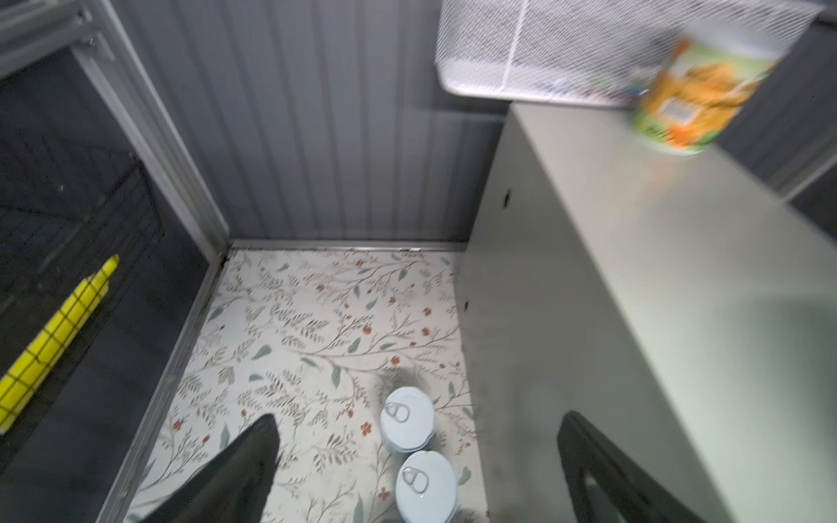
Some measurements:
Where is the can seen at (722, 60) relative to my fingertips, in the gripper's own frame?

25.0 cm right; 11.8 cm up; 21.7 cm forward

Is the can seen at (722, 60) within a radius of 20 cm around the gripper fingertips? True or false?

false

